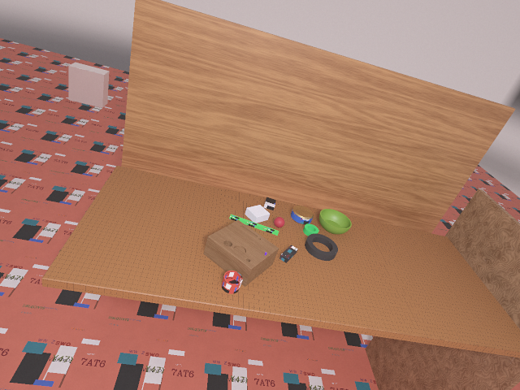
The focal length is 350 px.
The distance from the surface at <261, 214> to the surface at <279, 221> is 7.3 cm.
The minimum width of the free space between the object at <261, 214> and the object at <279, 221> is 2.6 cm.
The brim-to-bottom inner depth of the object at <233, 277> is 2.8 cm.
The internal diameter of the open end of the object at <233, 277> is 4.7 cm.
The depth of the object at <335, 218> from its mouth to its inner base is 4.0 cm.
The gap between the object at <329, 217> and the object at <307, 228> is 2.9 cm.
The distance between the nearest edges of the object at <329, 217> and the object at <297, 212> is 2.2 cm.
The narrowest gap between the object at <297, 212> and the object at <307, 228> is 1.4 cm.
